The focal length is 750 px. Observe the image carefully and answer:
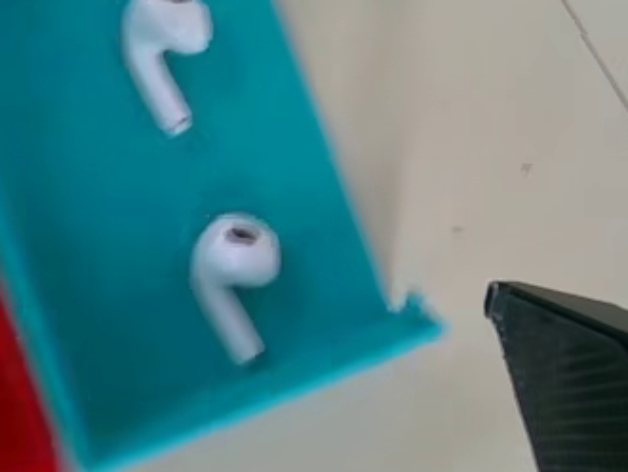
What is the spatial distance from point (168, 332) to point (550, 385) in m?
0.126

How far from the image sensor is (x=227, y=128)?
0.218 meters

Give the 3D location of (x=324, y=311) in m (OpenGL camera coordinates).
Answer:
(0.002, -0.021, -0.211)

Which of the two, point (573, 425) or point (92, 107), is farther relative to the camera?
point (92, 107)

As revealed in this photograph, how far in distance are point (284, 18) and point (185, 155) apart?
0.168 ft

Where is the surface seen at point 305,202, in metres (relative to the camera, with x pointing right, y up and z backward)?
(-0.003, 0.009, -0.218)

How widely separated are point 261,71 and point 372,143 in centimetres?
3.9

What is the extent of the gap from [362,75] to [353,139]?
0.066 ft

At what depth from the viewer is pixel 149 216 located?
0.680 feet

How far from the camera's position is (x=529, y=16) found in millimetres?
243

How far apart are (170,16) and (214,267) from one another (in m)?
0.071

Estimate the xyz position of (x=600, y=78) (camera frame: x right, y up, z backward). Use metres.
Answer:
(0.086, 0.048, -0.244)

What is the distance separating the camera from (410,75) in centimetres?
23.0

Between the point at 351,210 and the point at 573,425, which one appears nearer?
the point at 573,425

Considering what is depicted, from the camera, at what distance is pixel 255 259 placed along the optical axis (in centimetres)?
20.6

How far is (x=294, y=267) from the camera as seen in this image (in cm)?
21.4

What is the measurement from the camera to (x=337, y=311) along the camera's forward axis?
212 mm

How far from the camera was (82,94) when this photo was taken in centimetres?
20.8

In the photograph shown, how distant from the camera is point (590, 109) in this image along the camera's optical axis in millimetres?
242

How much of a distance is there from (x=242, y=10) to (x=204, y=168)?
0.163 ft

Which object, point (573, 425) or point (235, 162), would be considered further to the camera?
point (235, 162)
